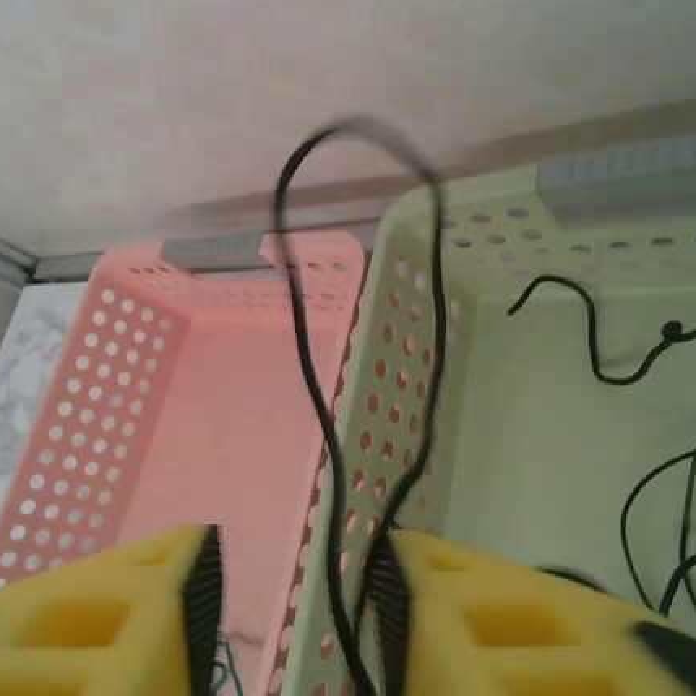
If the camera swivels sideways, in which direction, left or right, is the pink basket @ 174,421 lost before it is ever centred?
right
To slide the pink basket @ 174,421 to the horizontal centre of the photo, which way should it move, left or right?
right
